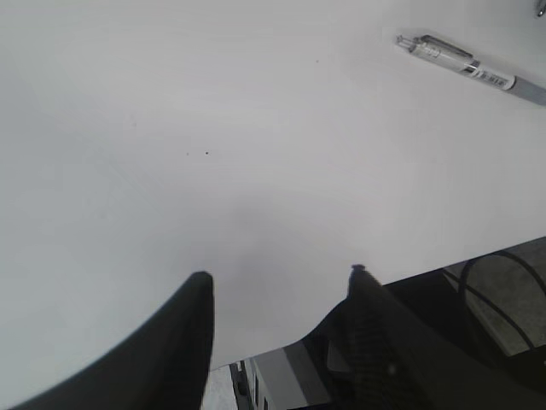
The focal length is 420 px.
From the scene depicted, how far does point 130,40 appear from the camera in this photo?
267 millimetres

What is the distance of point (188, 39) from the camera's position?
273 millimetres

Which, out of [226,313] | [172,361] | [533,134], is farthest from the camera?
[533,134]

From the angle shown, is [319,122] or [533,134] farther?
[533,134]

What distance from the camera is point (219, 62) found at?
27.9 centimetres

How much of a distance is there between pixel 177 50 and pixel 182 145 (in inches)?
2.39

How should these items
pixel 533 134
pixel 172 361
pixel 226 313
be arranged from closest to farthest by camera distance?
pixel 172 361
pixel 226 313
pixel 533 134

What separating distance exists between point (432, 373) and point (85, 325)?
0.270 meters

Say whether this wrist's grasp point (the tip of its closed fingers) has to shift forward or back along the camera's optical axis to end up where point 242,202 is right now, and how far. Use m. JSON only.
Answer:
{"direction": "forward", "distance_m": 0.174}

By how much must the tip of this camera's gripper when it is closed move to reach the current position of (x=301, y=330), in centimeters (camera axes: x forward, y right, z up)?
(19.5, 1.9, -7.3)

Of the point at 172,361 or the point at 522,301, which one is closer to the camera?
the point at 172,361

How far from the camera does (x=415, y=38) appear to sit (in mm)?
302

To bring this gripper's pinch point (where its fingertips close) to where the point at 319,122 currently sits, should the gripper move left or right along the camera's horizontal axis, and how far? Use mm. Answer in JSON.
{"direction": "right", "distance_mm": 30}

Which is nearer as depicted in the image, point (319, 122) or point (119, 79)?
point (119, 79)

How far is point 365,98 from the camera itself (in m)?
0.302

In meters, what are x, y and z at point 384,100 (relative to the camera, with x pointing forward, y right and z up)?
(0.305, 0.080, 0.066)

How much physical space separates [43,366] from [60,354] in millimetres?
13

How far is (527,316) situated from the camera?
4.045 feet

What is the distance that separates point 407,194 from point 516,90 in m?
0.112

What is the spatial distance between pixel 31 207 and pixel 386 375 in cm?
25.7

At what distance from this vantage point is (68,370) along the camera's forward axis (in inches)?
11.26

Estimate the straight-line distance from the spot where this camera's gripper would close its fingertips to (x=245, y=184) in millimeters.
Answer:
178

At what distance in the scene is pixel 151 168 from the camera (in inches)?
11.00

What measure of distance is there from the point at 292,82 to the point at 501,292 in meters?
1.169

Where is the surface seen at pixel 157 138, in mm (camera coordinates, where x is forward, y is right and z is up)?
(278, -77, 34)

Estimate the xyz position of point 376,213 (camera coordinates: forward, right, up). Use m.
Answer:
(0.315, 0.078, -0.017)

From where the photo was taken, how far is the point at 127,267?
11.21 inches
